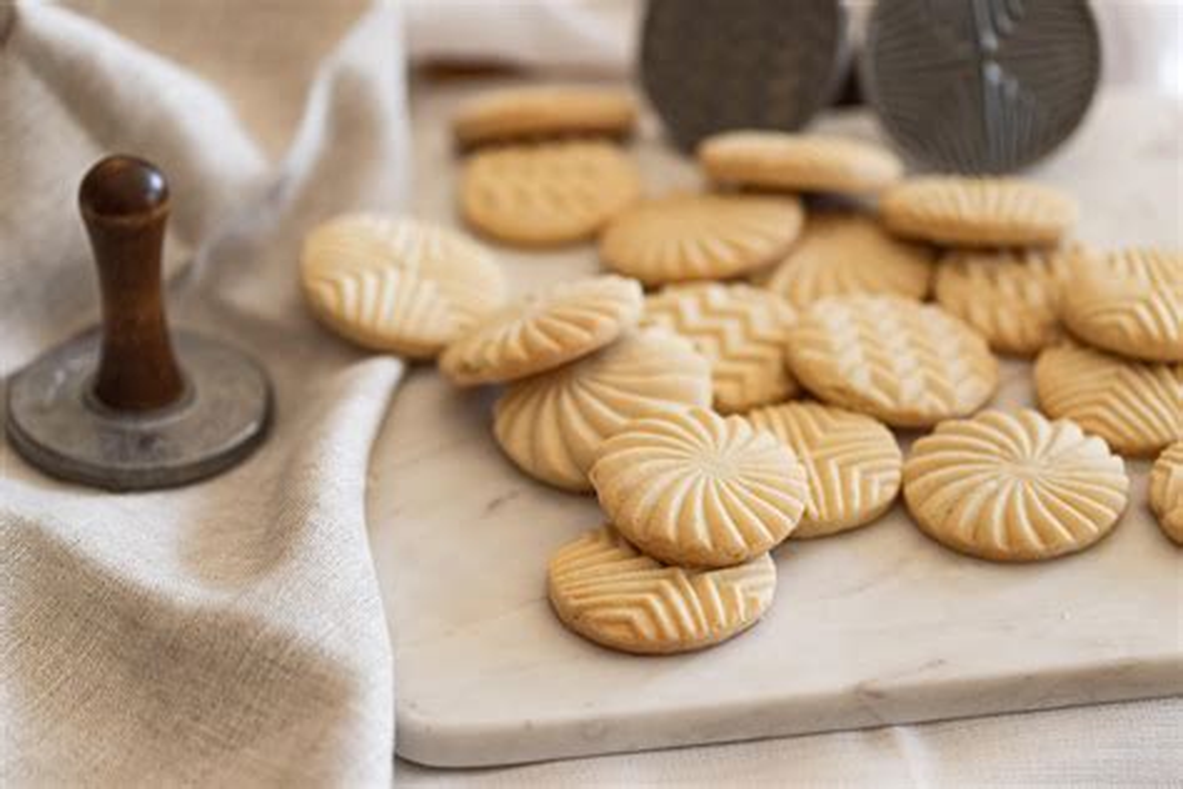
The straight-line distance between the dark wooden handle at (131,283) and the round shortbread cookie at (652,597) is 18 cm.
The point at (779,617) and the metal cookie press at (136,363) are 20 cm apart.
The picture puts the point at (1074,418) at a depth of 66 cm.
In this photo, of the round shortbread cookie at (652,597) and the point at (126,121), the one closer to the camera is the round shortbread cookie at (652,597).
